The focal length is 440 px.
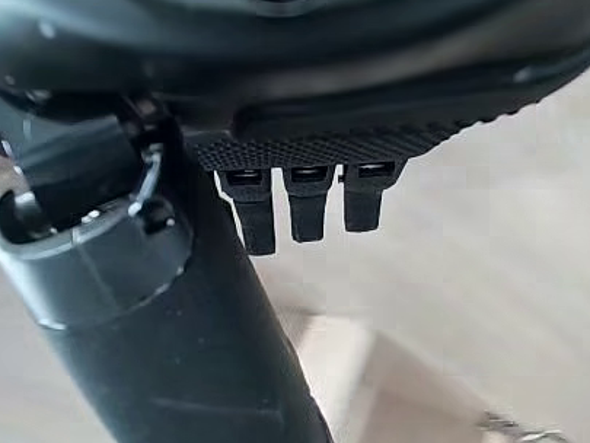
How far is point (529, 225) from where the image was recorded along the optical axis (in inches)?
8.28

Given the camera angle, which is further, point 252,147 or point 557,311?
point 557,311

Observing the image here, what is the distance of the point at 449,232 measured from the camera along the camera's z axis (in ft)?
0.780

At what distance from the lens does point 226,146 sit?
73mm

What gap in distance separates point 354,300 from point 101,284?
0.326 m

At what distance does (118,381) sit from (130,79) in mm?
43

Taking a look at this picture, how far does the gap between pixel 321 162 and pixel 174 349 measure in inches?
1.71

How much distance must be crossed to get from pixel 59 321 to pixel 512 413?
1.689ft

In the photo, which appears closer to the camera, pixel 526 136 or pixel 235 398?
pixel 235 398

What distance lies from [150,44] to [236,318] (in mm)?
40

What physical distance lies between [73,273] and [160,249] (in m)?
0.012

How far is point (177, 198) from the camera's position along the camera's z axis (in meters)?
0.062

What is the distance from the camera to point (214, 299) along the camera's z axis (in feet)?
0.215

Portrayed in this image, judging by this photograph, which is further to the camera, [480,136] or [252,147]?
[480,136]

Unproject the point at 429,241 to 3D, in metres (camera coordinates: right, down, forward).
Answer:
(0.074, 0.012, 0.253)

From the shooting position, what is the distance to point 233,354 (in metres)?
0.068

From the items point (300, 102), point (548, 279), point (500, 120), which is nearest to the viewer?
point (300, 102)

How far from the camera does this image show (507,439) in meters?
0.553

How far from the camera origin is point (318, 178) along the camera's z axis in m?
0.112

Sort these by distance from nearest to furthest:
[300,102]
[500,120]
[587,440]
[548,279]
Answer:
[300,102], [500,120], [548,279], [587,440]

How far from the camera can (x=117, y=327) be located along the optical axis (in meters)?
0.060

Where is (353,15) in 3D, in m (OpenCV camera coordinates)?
(0.006, -0.021, 0.050)

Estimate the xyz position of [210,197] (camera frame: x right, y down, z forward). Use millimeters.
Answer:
(-14, -4, 70)
